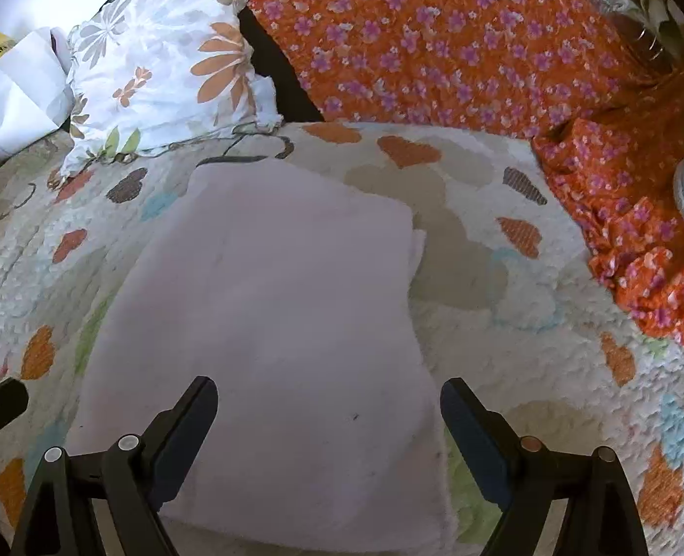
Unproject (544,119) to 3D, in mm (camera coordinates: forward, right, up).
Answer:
(413, 377, 298)

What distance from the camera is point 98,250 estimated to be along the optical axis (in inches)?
10.16

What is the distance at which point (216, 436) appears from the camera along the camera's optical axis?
0.12 metres

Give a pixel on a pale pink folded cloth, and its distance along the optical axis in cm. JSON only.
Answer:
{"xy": [274, 340], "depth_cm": 15.8}

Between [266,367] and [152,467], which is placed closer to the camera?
[152,467]

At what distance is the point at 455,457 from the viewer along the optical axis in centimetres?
15.1

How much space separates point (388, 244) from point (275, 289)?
0.291 ft

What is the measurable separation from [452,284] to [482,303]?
3.1cm

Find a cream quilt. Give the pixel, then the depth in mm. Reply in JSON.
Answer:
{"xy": [505, 349], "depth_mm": 205}

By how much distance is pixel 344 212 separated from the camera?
247 mm

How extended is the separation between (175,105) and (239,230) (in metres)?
0.32

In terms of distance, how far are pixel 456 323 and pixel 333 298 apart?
0.346ft

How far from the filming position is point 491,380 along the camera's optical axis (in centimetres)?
18.8

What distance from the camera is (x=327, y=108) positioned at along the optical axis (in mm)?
476

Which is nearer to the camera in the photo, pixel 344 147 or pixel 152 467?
pixel 152 467

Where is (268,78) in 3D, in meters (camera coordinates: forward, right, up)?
(0.405, -0.114, 0.326)

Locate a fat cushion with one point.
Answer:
(432, 39)

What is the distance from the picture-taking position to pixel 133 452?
56 millimetres

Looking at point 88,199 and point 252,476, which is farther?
point 88,199

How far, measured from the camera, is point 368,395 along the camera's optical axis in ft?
0.45

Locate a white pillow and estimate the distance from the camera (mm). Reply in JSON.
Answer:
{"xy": [161, 69], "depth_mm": 322}
